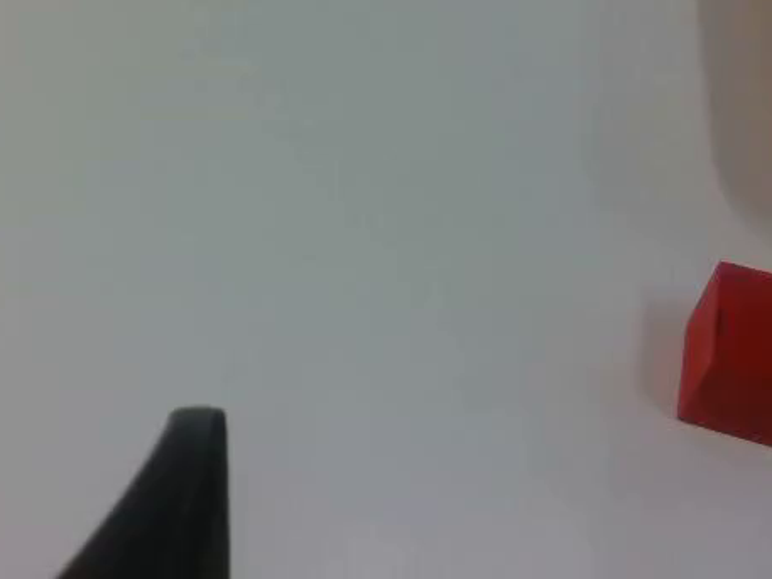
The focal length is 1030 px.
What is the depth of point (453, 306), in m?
0.462
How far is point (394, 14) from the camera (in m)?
0.585
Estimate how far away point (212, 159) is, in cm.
51.9
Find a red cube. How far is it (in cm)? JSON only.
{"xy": [733, 380], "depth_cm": 39.0}
